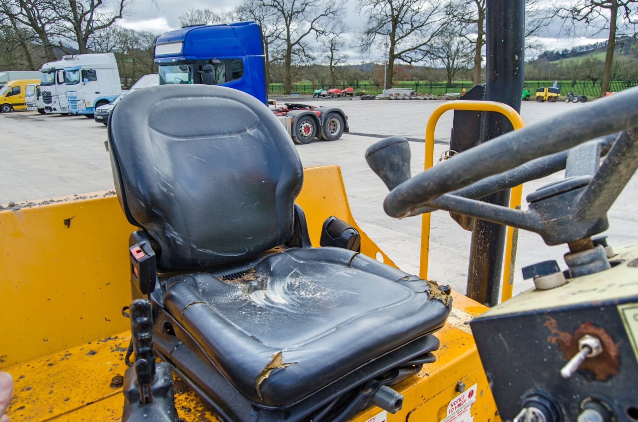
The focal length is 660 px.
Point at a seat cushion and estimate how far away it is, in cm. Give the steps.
Location: (302, 318)
Edge pixels: (187, 329), (450, 303)
Size in pixels = sqrt((450 - 187)^2 + (329 - 303)^2) = 264 px
Actual size: about 48.9 cm
Distance = focal length * actual size / size in pixels = 660 * 48.9 / 264 = 122.2 cm
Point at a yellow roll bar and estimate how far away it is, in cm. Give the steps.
Location: (513, 196)
Edge pixels: (467, 102), (501, 299)
Size in pixels = sqrt((501 - 467)^2 + (299 - 102)^2) = 200 px
Actual size: about 47.1 cm
Distance = focal length * actual size / size in pixels = 660 * 47.1 / 200 = 155.4 cm
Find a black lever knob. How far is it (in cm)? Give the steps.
Location: (143, 347)
Edge pixels: (140, 299), (147, 402)
Size in pixels = sqrt((147 - 140)^2 + (402 - 299)^2) = 103 px
Actual size: about 14.6 cm
Distance = focal length * actual size / size in pixels = 660 * 14.6 / 103 = 93.6 cm
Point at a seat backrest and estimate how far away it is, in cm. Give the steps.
Location: (204, 172)
Edge pixels: (118, 105), (288, 237)
Size in pixels = sqrt((288 - 118)^2 + (237 - 105)^2) = 215 px
Actual size: about 48.0 cm
Distance = focal length * actual size / size in pixels = 660 * 48.0 / 215 = 147.3 cm
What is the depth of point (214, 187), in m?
1.465
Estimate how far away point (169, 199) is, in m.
1.389
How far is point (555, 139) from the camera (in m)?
0.740
